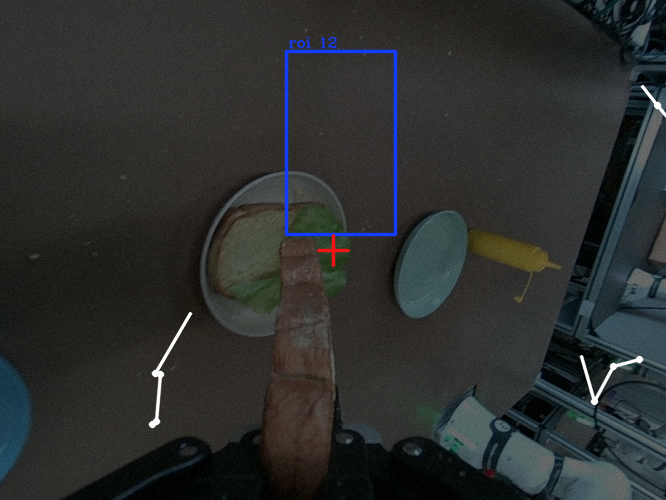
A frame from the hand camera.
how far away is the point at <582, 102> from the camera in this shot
Approximately 39.5 inches
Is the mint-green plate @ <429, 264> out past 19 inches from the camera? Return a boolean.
True
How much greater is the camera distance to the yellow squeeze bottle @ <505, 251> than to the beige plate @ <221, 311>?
Approximately 11.9 inches
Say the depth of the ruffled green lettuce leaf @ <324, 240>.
Approximately 19.3 inches
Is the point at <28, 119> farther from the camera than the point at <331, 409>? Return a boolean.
True
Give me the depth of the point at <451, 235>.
Approximately 28.8 inches
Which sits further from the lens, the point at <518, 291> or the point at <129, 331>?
The point at <518, 291>
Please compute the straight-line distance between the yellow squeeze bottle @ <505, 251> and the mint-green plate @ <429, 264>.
Approximately 5.8 inches
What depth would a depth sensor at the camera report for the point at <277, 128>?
Approximately 17.1 inches
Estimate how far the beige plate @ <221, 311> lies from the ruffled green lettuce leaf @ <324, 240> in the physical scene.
Approximately 5.8 inches
